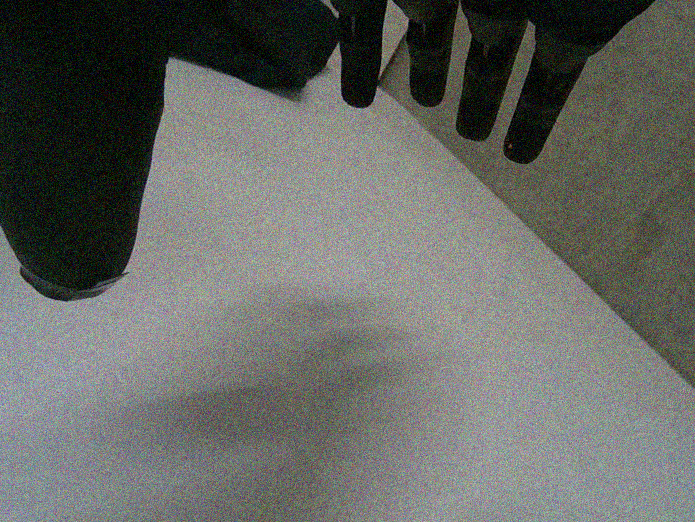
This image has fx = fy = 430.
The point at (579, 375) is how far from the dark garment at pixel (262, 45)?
approximately 48.8 centimetres
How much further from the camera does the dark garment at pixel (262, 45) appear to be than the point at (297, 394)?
approximately 29.8 centimetres
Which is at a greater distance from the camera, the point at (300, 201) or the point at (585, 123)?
the point at (585, 123)
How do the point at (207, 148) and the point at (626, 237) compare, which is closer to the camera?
the point at (207, 148)
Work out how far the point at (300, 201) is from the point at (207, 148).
approximately 8.5 centimetres
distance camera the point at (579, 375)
approximately 37.3 centimetres
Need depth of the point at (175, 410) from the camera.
approximately 17.3 centimetres
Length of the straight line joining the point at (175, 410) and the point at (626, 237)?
approximately 61.5 centimetres
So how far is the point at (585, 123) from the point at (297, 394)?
approximately 61.8 centimetres
